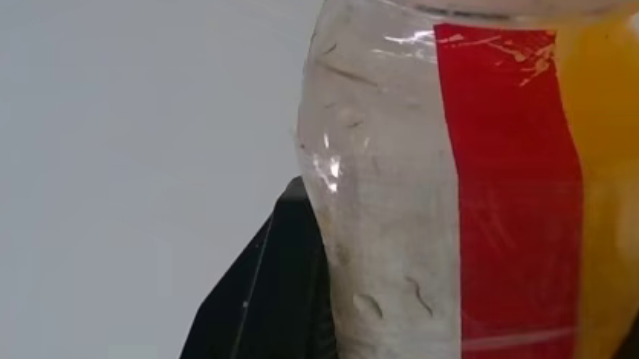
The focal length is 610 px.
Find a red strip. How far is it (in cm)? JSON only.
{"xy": [518, 170], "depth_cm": 6.2}
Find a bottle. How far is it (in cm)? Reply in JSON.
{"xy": [518, 210], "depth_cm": 6.2}
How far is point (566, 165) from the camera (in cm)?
6.3
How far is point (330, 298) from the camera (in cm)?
7.2
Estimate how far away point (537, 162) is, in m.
0.063
